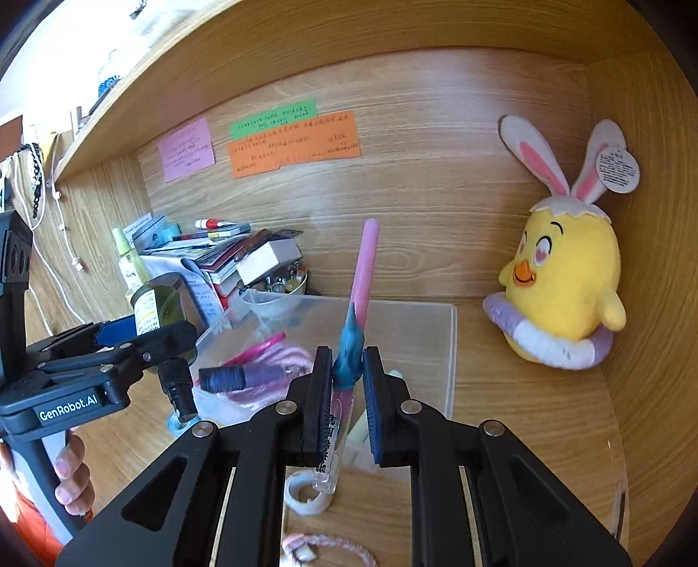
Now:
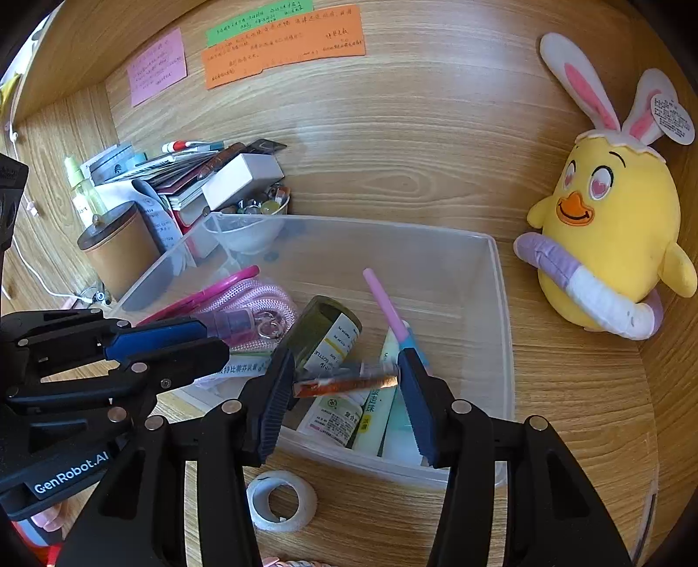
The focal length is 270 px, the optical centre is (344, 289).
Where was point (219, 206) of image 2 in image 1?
[251, 281]
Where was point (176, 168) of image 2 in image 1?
[215, 249]
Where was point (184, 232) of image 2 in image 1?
[223, 302]
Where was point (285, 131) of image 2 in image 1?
[302, 220]
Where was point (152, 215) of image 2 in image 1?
[194, 285]
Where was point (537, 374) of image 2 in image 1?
[499, 402]
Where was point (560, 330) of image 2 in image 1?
[524, 367]
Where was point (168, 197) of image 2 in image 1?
[209, 273]
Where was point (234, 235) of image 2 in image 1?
[265, 306]
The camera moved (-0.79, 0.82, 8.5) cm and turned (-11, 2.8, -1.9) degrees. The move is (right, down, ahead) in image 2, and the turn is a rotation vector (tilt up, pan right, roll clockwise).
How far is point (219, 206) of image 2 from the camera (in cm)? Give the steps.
In image 1: (251, 281)
Lens distortion: too large to triangulate
Estimated depth ≈ 27.5 cm
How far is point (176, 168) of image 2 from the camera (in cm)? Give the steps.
In image 1: (215, 249)
Lens distortion: too large to triangulate
Estimated depth ≈ 23.6 cm
